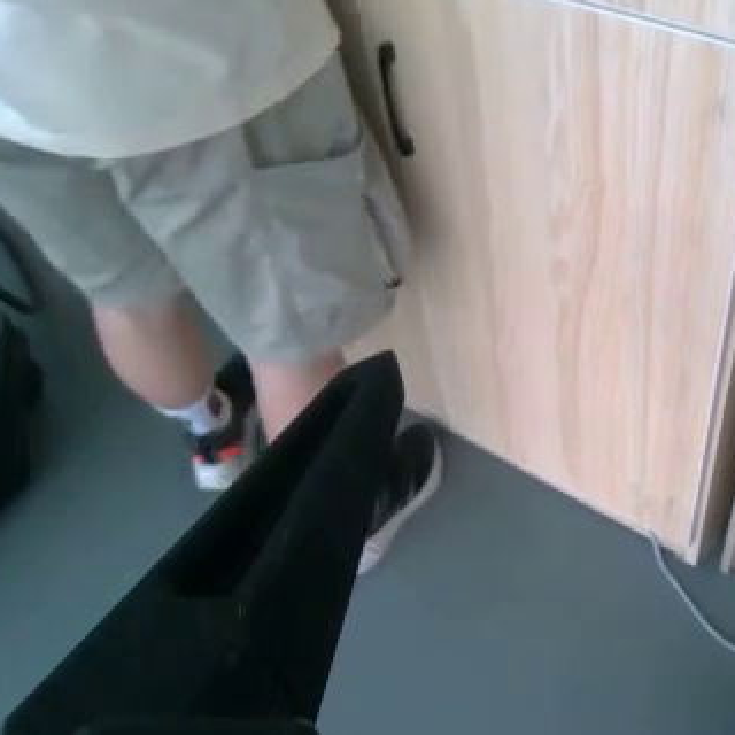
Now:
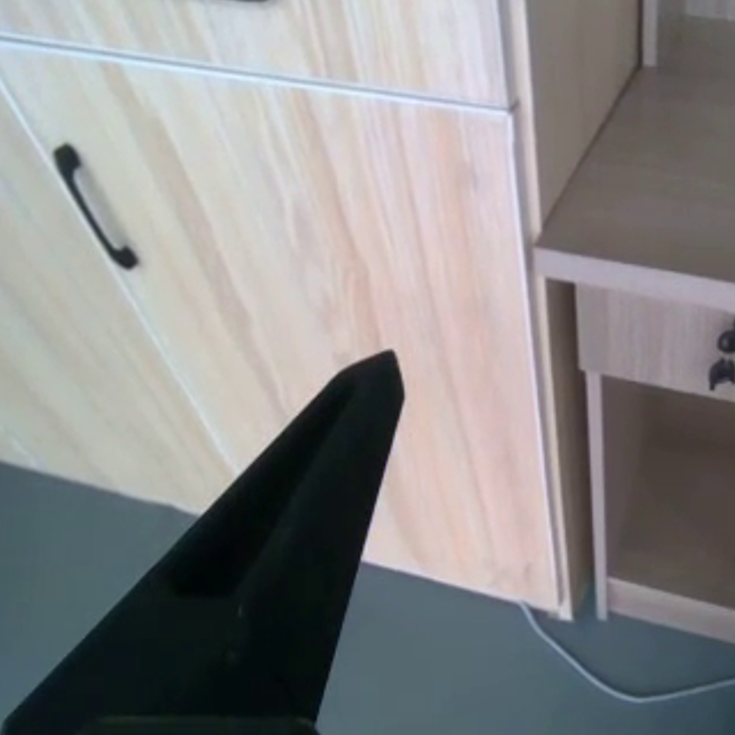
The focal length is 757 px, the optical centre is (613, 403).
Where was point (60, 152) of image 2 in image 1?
[383, 48]
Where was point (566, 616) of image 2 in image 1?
[691, 561]
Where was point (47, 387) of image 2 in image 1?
hidden
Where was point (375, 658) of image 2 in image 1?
[514, 553]
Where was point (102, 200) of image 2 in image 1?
[402, 94]
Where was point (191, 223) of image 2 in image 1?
[468, 123]
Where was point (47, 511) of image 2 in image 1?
hidden
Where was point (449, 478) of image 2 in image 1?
[621, 397]
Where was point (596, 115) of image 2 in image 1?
out of view
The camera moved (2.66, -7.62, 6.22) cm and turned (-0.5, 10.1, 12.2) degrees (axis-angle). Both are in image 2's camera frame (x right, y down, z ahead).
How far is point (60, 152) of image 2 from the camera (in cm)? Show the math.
In image 1: (383, 48)
Lens distortion: small
Corrected for the turn = (383, 48) rotated by (0.5, -10.1, -12.2) degrees = (147, 87)
Parallax in x = 147 - 60 = 87 px
Pixels from centre = 147 - 613 = -466 px
Depth = (focal length × move right - pixels from centre × move ahead) / parallax = (757 × 2.66 - (-466) × 6.22) / 87 = (2013.62 - (-2898.52)) / 87 = 4912.14 / 87 = 56.5 cm
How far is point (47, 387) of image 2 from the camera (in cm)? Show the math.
In image 1: hidden, so can't triangulate
Estimated depth ≈ 83.7 cm
